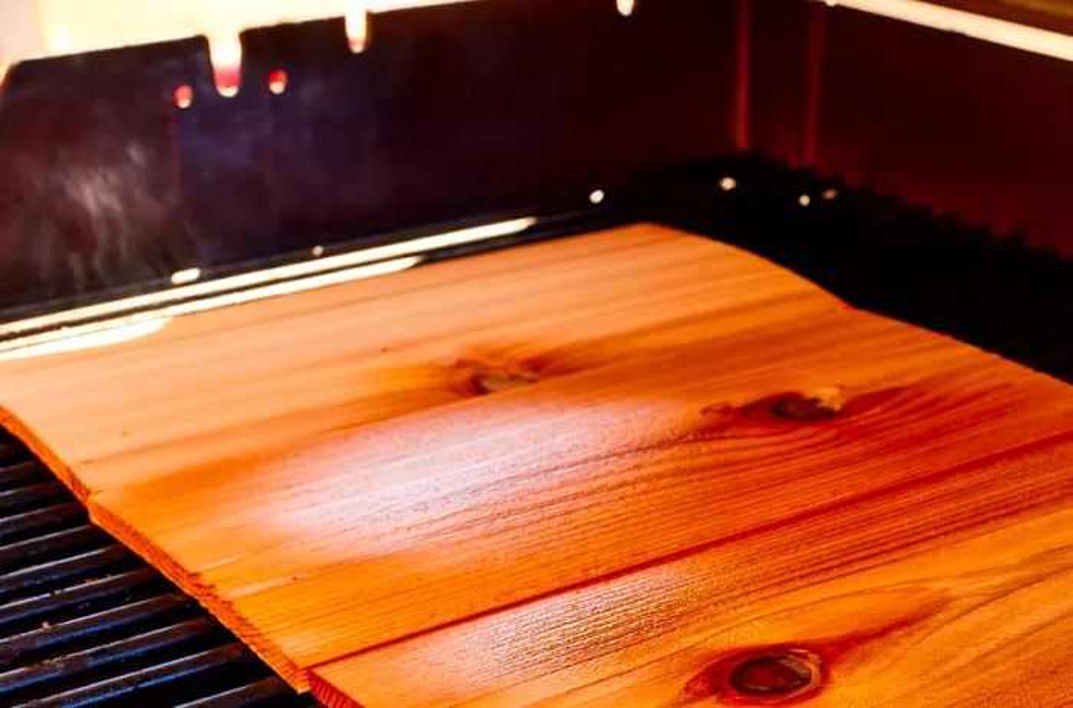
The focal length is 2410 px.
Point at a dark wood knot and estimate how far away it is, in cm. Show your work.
Pixel: (761, 678)
Edge pixels: (685, 688), (822, 668)
Apparent span = √((822 - 685)² + (688 - 668)²) = 138 px
Real span ≈ 2.6 cm
Distance = focal length · real span / apparent span = 2410 · 2.6 / 138 = 45.4 cm
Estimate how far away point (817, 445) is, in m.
0.557
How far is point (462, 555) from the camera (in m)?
0.508
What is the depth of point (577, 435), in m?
0.568
